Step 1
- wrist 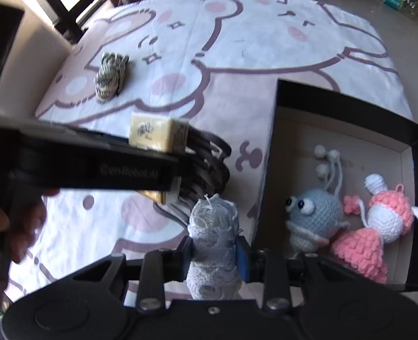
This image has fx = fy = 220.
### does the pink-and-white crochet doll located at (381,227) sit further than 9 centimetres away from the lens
Yes.

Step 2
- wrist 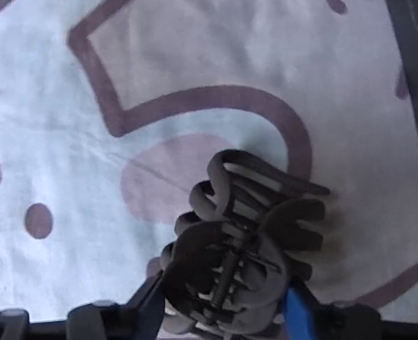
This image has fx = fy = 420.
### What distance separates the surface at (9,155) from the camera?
25.7 centimetres.

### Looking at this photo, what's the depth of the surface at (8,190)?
25.8 centimetres.

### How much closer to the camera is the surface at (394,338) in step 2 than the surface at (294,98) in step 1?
12.3 centimetres.

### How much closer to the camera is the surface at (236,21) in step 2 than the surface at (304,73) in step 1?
5.4 centimetres.

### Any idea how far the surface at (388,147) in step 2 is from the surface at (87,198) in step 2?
16.9 centimetres.

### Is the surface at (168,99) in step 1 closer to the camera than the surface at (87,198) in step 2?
No.

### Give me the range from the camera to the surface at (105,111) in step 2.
23.6 centimetres.

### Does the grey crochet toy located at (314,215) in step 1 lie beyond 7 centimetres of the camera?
Yes.

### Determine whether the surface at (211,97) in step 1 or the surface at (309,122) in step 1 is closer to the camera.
The surface at (309,122) in step 1.

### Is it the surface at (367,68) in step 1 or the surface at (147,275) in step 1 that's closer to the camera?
The surface at (147,275) in step 1.

